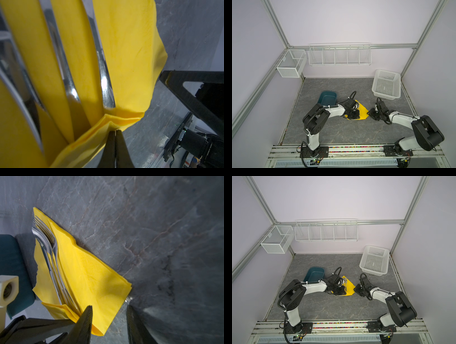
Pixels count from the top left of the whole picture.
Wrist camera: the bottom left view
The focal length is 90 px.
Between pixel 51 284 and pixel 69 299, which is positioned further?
pixel 51 284

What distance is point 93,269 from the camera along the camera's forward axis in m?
0.108

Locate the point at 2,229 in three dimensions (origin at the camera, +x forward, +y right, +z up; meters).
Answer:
(0.364, -0.443, 0.118)

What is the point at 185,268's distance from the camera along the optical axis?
0.064 meters

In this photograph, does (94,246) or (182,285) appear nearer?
(182,285)

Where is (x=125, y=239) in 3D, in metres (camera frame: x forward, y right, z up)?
(0.081, 0.011, 0.017)

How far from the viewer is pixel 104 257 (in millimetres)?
100

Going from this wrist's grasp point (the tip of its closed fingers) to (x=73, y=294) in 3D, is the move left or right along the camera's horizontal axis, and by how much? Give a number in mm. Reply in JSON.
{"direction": "left", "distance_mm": 54}

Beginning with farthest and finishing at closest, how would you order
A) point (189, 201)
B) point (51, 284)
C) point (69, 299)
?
point (51, 284) > point (69, 299) > point (189, 201)

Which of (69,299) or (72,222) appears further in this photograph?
(69,299)

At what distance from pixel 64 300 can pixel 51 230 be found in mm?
112

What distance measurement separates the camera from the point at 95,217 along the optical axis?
0.305 feet

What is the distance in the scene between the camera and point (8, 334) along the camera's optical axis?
0.407ft

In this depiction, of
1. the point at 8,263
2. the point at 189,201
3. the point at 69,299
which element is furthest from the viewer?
the point at 8,263

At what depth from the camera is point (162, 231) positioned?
0.065m

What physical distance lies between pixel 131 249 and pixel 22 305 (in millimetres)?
373

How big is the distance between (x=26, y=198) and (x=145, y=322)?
0.268 metres

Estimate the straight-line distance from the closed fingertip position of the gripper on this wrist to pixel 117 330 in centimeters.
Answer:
4.0

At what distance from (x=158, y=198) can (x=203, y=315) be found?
0.256ft

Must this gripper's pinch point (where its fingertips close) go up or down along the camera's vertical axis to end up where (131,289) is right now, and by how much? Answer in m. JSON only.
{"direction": "up", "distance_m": 0.022}

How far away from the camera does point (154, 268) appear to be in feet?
0.245

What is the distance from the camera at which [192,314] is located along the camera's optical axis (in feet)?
0.225

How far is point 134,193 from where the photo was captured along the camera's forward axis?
6.8 cm

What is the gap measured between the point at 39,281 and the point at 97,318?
0.186m

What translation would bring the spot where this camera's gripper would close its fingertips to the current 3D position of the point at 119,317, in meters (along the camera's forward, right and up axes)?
(0.013, 0.012, -0.013)

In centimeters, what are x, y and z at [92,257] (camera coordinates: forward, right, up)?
(10.5, -2.2, 0.3)

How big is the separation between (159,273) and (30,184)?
22.9 cm
